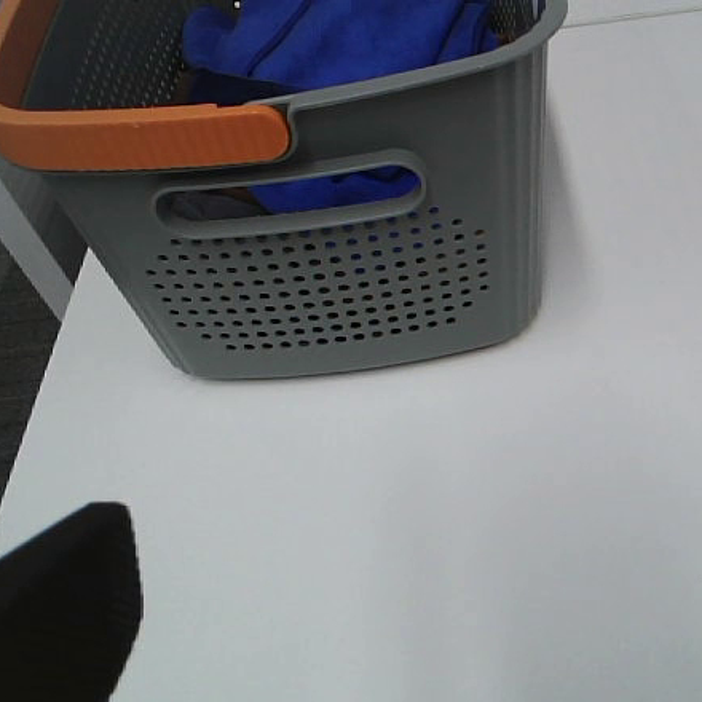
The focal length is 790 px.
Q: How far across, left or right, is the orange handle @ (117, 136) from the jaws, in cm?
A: Left: 12.8 cm.
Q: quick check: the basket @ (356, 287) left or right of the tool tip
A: Left.
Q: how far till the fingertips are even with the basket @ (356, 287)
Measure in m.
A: 0.284 m.
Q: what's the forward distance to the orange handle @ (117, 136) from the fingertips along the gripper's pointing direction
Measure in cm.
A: 22.3 cm.
